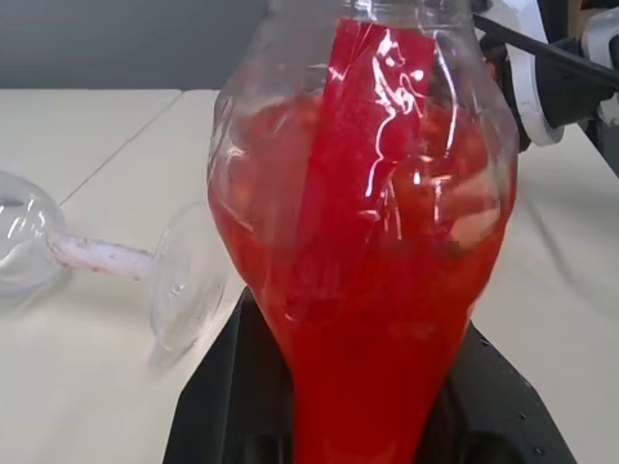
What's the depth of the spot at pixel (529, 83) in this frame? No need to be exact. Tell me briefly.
Its depth is about 0.25 m.

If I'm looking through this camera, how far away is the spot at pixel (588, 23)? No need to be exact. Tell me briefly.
It's about 0.25 m away.

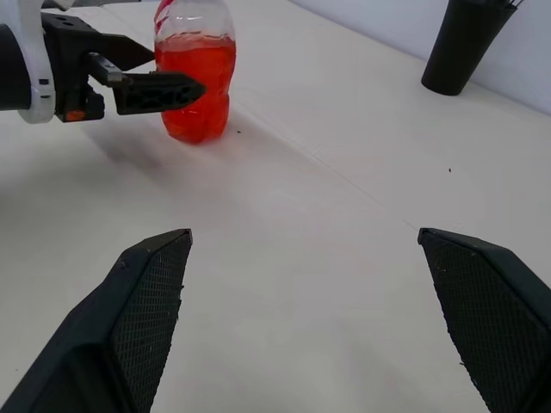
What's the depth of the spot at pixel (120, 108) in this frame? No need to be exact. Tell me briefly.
Its depth is about 0.23 m.

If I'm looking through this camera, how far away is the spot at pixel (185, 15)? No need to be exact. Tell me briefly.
It's about 0.26 m away.

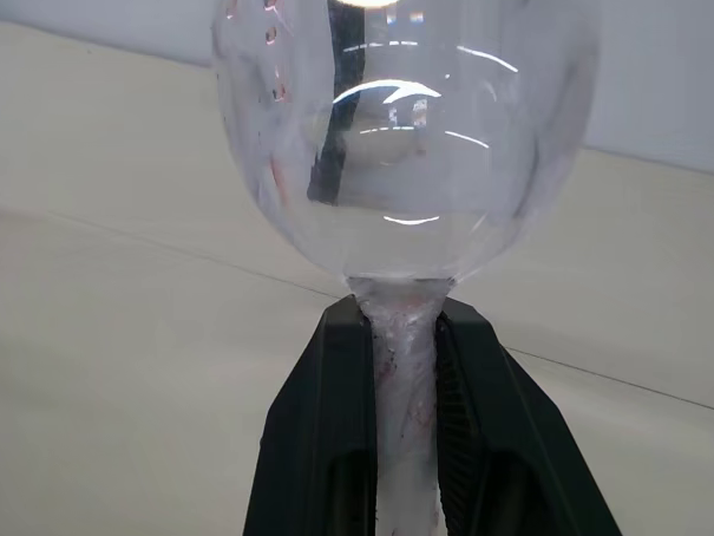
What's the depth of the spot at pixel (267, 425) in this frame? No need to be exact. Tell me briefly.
Its depth is about 0.06 m.

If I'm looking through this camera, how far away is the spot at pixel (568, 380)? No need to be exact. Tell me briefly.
It's about 0.22 m away.

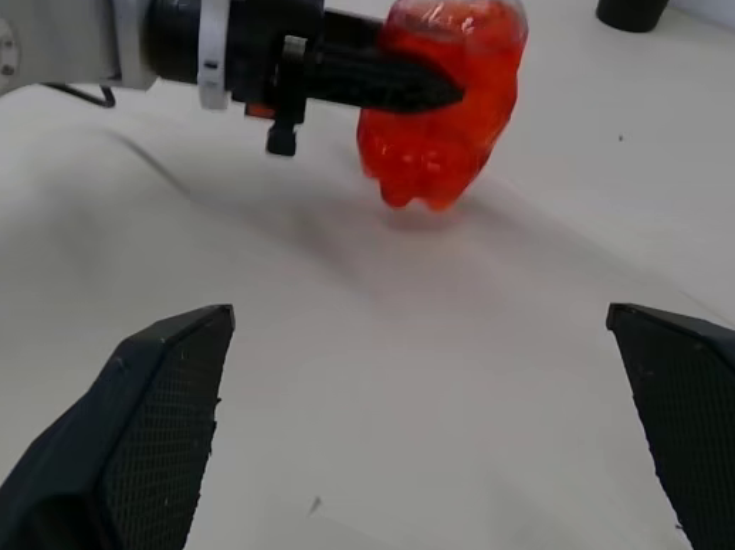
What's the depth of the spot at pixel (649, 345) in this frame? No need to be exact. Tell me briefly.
Its depth is about 0.09 m.

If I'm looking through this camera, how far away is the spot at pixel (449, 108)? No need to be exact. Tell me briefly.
It's about 0.28 m away.

